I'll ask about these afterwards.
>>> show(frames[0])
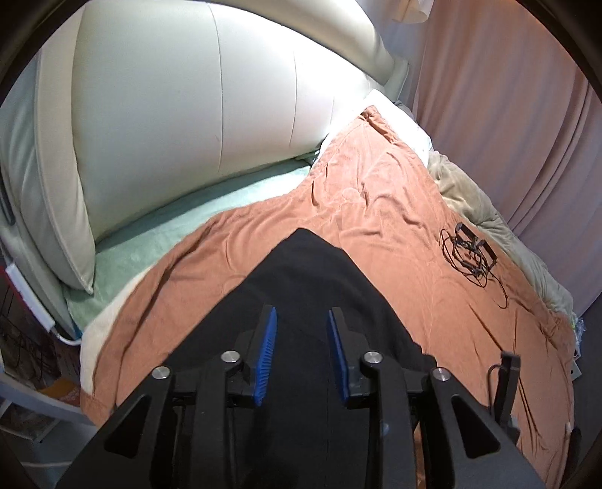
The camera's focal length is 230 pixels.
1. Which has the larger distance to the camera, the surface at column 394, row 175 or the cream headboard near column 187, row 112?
The surface at column 394, row 175.
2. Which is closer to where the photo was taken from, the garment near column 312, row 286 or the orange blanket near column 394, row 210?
The garment.
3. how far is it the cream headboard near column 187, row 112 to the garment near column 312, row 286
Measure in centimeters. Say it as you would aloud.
Thirty centimetres.
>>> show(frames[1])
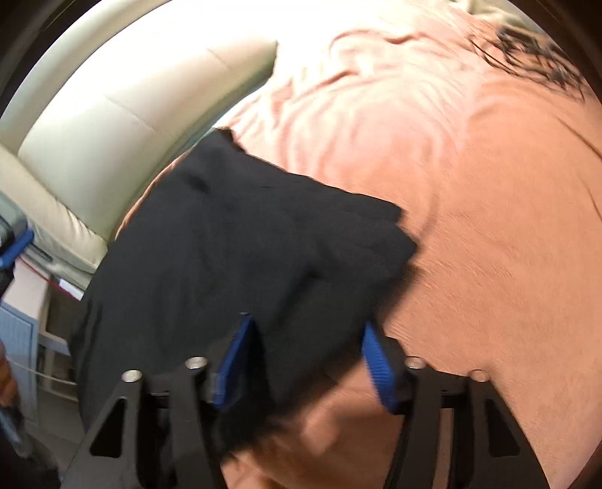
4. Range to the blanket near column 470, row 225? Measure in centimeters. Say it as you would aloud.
Ten centimetres.
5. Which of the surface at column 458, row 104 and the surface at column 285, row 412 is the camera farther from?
The surface at column 458, row 104.
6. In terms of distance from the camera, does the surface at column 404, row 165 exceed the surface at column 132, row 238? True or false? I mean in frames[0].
True.
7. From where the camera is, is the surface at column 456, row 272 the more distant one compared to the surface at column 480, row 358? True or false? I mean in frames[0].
True.
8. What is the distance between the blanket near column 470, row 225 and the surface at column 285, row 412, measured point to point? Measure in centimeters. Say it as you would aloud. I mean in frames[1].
Fourteen centimetres.
